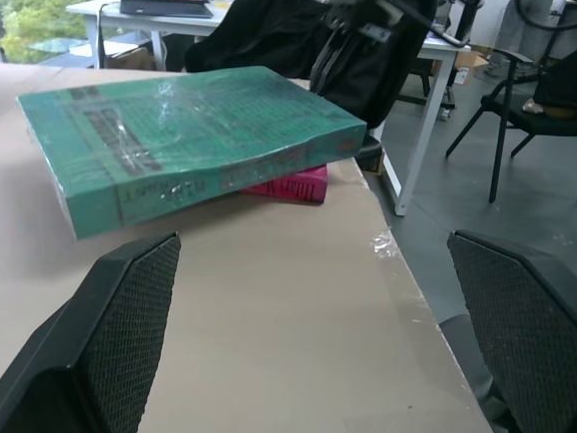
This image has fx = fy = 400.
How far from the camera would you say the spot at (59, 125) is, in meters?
It's 0.255 m away.
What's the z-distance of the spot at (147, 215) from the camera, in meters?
That's 0.223 m.
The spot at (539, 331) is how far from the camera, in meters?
I'd say 0.070 m.
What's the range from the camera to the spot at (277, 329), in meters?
Close to 0.204 m.
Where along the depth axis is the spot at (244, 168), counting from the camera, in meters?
The camera is 0.254 m from the spot at (244, 168).
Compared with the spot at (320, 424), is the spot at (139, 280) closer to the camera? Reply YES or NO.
YES
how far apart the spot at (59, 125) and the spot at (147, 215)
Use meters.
They're about 0.098 m apart.
